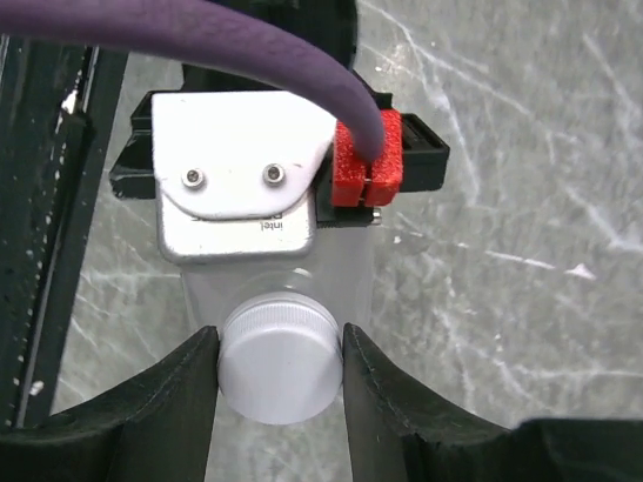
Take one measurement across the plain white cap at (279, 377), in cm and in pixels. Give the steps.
Actual size: about 4.2 cm
Edges: (279, 292), (279, 424)
Apparent size = 424 - 292 = 132 px
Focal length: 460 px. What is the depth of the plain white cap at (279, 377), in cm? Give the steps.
Depth = focal length * actual size / apparent size = 460 * 4.2 / 132 = 14.6 cm
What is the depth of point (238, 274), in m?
0.151
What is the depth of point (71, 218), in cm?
39.6
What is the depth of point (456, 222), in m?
0.391
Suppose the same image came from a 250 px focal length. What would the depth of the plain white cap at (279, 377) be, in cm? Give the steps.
Depth = focal length * actual size / apparent size = 250 * 4.2 / 132 = 8.0 cm
